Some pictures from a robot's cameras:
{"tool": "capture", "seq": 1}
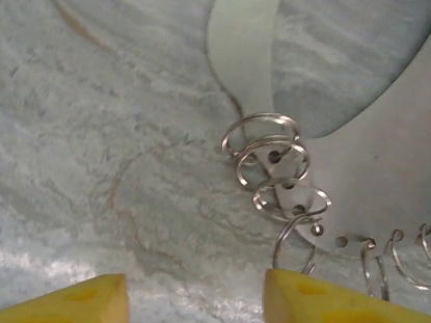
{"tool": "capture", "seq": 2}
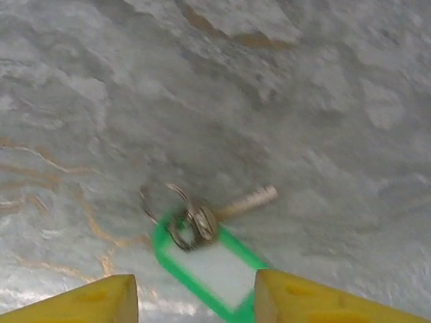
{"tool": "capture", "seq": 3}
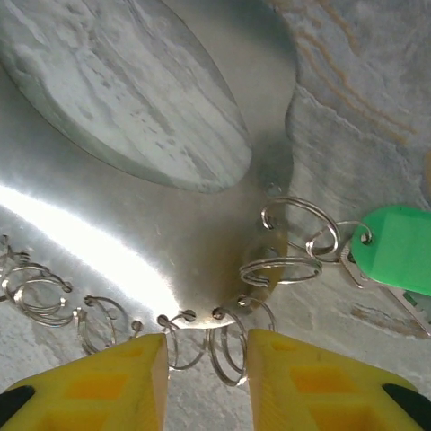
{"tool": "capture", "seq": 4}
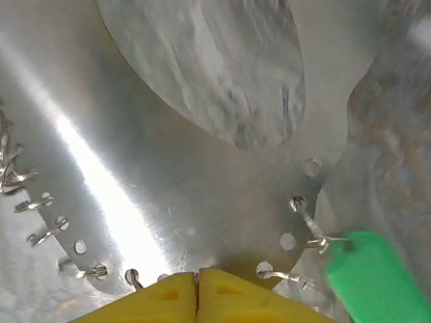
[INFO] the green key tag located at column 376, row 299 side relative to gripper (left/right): right
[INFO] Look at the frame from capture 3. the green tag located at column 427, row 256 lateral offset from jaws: 2 inches to the right
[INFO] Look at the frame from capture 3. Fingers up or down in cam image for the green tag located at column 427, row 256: up
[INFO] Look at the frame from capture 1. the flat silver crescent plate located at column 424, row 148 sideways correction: 3 inches to the right
